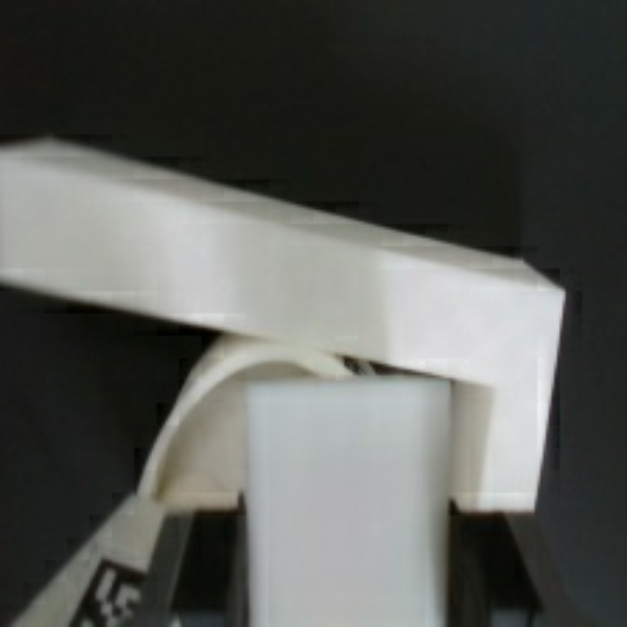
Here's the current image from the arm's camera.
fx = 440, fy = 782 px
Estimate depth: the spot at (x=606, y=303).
17.6 centimetres
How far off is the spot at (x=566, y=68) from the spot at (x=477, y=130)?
3.5 centimetres
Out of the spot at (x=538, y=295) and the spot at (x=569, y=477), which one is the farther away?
the spot at (x=569, y=477)
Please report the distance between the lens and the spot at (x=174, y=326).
16.3 centimetres
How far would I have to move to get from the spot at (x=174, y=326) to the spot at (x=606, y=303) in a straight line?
16.7 centimetres
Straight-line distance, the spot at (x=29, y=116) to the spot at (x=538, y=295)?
17.1 centimetres
